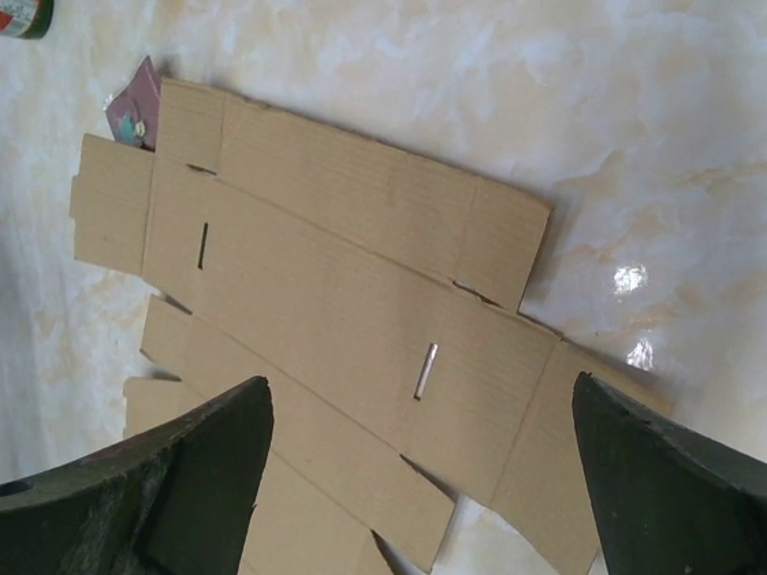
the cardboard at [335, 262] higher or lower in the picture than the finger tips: Higher.
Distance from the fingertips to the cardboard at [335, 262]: 14.6 centimeters.
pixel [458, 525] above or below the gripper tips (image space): Below.
